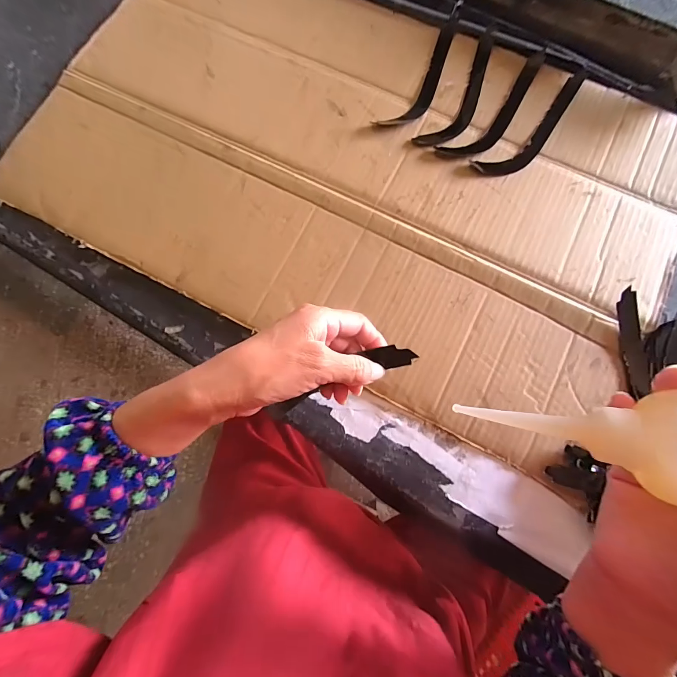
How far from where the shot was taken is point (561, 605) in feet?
0.80

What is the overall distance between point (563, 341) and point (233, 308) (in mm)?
359

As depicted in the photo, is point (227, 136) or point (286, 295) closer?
point (286, 295)

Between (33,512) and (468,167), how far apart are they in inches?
19.73

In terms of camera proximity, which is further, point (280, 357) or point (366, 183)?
point (366, 183)

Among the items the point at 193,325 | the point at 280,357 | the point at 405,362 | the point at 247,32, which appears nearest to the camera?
the point at 280,357

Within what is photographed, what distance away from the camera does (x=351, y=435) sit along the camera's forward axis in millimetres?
350

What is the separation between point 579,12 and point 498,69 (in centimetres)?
11.2

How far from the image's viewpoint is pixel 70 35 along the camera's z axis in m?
0.47

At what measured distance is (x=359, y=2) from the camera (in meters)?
0.48

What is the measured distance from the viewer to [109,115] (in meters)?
0.43

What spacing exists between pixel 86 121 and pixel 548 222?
581 millimetres

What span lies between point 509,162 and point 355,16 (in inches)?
12.03

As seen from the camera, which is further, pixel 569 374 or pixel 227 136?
pixel 227 136

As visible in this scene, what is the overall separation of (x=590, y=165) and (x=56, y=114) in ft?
2.20

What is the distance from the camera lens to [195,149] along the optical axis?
16.23 inches

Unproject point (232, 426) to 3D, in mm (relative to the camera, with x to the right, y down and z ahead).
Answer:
(-167, 138, 529)

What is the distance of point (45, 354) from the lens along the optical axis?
121.8 cm

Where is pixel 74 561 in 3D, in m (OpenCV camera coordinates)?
(-0.183, 0.154, 0.233)

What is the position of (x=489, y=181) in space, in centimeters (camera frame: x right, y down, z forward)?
(18.0, -18.7, 40.1)

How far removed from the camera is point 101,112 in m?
0.43

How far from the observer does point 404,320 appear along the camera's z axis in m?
0.37

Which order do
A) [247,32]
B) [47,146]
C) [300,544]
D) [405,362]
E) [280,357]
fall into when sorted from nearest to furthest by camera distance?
[280,357], [405,362], [300,544], [47,146], [247,32]
